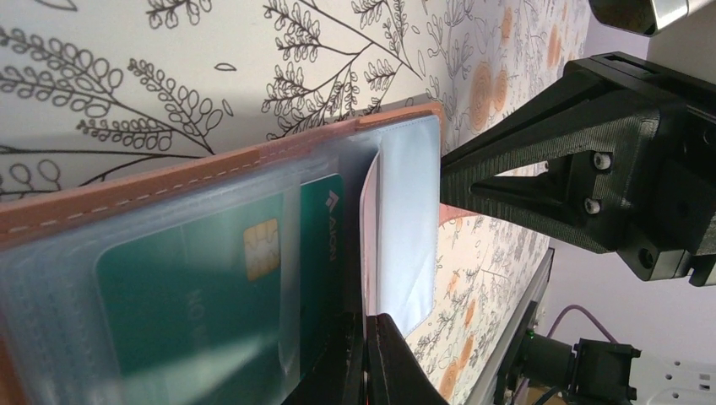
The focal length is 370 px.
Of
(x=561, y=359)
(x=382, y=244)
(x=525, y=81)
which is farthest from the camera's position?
(x=561, y=359)

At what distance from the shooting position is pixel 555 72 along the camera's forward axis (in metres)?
0.40

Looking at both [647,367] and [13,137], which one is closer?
[13,137]

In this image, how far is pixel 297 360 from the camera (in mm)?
98

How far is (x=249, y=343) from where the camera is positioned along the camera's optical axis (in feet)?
0.27

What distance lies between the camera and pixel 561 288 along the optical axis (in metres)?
0.77

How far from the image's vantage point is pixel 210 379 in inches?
2.99

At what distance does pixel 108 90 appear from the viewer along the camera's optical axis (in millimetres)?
58

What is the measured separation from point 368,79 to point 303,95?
3.0 centimetres

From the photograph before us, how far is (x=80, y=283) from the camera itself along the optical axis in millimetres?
54

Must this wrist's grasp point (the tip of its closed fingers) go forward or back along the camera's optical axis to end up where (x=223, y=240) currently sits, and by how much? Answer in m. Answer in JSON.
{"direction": "back", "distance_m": 0.022}

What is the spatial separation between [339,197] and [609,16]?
13.9cm

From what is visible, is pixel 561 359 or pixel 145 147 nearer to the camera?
pixel 145 147

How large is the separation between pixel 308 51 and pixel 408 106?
5.8 cm

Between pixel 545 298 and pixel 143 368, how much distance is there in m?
0.82

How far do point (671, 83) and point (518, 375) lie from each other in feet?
1.45

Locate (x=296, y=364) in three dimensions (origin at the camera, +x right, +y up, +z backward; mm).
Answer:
(-17, -44, -98)

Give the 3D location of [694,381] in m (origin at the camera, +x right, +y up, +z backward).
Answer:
(0.339, -0.182, -0.367)

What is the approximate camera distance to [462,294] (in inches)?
9.94

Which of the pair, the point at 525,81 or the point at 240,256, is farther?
the point at 525,81

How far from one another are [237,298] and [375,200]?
0.06 meters

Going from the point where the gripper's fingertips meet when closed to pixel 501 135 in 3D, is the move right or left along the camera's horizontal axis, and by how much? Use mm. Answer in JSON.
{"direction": "right", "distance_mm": 59}

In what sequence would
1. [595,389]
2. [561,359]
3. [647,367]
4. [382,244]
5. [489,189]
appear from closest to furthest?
[382,244] → [489,189] → [647,367] → [595,389] → [561,359]

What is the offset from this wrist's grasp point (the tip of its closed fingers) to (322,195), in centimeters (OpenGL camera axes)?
(-1.2, 3.6, -0.2)

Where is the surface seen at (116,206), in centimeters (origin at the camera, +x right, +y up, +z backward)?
(-4.1, -0.1, -6.1)

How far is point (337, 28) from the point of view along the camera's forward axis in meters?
0.10

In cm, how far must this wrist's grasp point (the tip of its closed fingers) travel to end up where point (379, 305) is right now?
4.0
